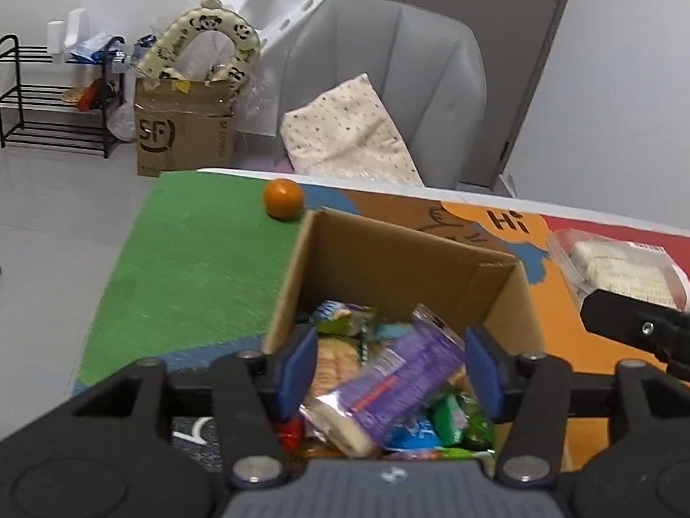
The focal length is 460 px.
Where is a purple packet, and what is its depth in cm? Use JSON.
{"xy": [397, 380], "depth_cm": 25.9}
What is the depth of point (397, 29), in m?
1.05
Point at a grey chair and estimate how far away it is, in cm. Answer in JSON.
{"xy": [385, 73], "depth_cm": 107.3}
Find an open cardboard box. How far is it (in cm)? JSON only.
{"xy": [397, 258], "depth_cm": 33.1}
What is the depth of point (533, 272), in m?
0.51
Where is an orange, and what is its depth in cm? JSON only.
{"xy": [284, 199], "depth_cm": 46.2}
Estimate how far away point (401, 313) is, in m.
0.36
